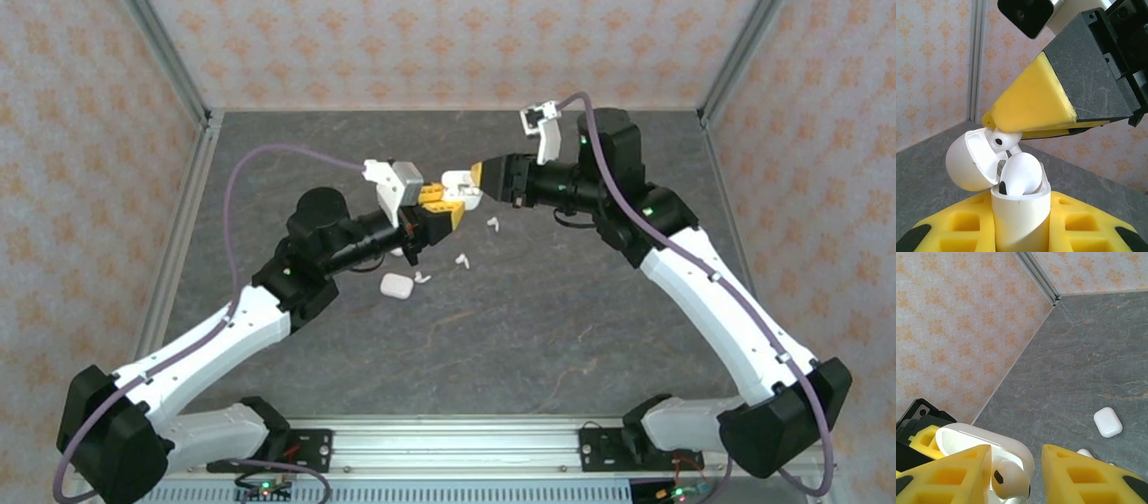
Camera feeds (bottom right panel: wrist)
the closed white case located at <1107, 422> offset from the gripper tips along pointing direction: 26 centimetres
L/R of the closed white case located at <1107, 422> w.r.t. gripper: right
